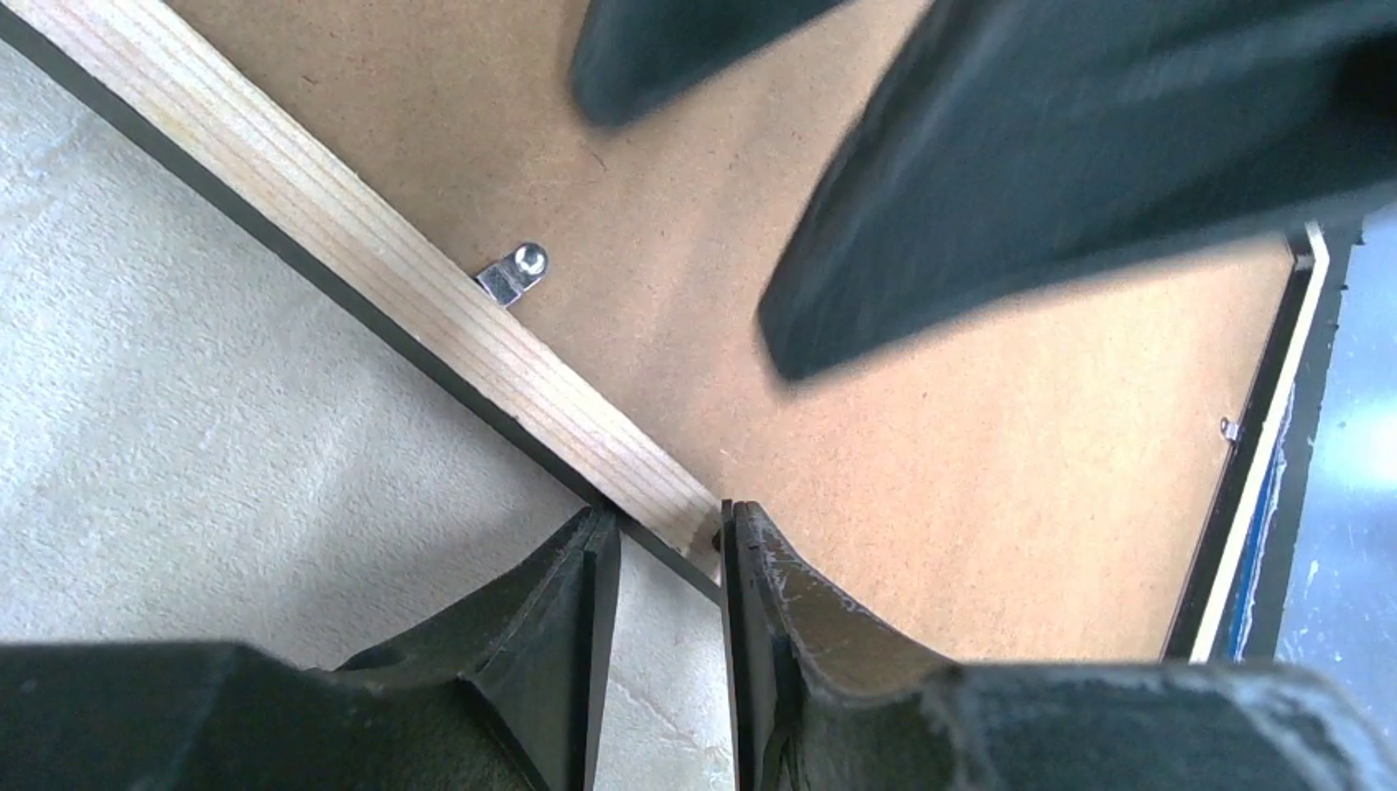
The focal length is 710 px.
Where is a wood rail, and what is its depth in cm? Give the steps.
Location: (379, 272)
Edge pixels: (355, 290), (409, 224)
Size in the image = sqrt((409 - 355)^2 + (290 - 224)^2) = 85 px
Physical size ≈ 1.4 cm
Depth = focal length * physical size / size in the image = 710 * 1.4 / 85 = 11.7 cm
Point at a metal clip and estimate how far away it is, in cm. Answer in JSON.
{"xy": [514, 272], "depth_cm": 13.6}
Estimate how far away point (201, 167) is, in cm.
10.9
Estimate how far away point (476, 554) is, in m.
0.141
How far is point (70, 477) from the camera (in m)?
0.106
